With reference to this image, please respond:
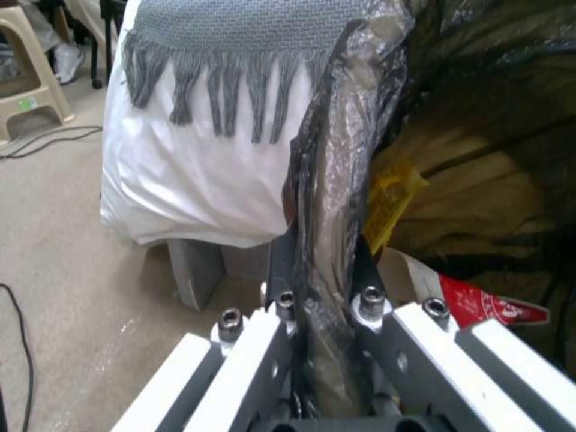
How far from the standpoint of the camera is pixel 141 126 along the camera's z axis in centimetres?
50.0

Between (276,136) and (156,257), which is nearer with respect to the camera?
(276,136)

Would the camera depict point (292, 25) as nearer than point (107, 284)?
Yes

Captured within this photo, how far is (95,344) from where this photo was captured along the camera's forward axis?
66.4 centimetres

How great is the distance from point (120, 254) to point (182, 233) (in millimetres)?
400

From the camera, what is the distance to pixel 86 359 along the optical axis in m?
0.640

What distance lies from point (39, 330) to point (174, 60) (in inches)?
24.14

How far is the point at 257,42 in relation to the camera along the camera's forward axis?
15.58 inches

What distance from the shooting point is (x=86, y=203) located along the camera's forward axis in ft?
3.338

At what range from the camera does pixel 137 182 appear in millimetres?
534

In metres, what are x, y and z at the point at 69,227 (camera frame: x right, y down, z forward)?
(-0.696, 0.024, 0.930)

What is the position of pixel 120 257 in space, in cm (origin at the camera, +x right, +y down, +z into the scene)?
(-48.4, 8.5, 84.5)

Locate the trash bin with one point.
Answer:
[335,198]

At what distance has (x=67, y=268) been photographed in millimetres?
817

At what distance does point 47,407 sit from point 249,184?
0.536 metres

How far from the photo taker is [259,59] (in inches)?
15.76

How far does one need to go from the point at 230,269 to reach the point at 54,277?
48.3 cm

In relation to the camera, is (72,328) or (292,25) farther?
(72,328)
